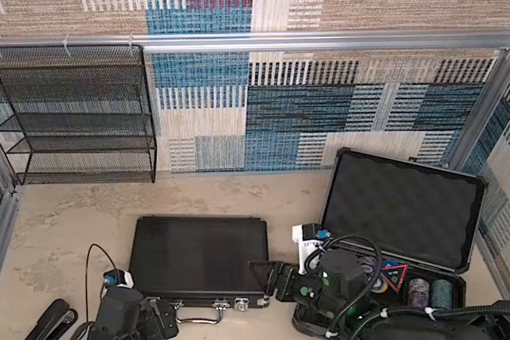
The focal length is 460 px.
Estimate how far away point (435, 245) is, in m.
0.99
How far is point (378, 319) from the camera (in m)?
0.68
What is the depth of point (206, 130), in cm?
116.8
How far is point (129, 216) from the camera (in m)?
1.14
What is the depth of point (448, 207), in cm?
99.7
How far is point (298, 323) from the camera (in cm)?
91.3
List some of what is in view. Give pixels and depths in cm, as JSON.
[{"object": "black wire mesh shelf", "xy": [61, 113], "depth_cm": 111.8}]
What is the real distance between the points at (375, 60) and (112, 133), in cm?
64.4
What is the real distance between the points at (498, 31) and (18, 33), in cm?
98.9
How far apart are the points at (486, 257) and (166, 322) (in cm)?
80.4
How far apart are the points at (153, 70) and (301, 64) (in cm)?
33.3
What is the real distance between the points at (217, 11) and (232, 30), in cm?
5.1
